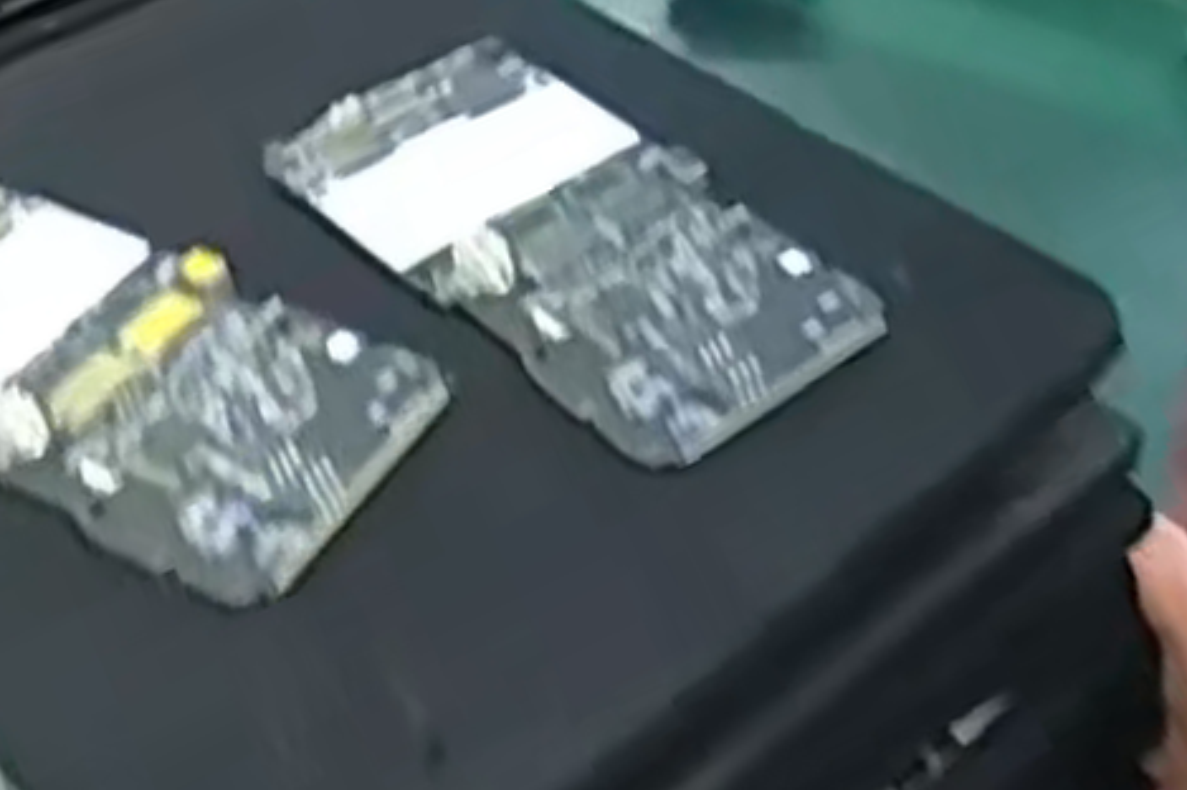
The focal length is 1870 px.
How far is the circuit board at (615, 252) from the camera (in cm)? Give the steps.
Edge pixels: (379, 84), (788, 405)
Actual size ~ 10.8 cm
Size in pixels = sqrt((788 - 379)**2 + (405 - 84)**2) = 520 px
Distance from the camera = focal length * actual size / size in pixels = 1870 * 10.8 / 520 = 38.8 cm
